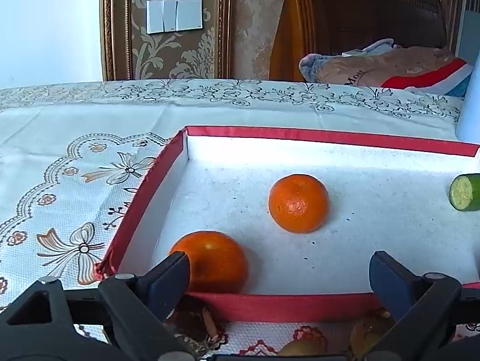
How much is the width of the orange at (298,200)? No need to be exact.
roughly 4 cm
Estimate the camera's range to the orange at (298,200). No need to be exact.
roughly 24 cm
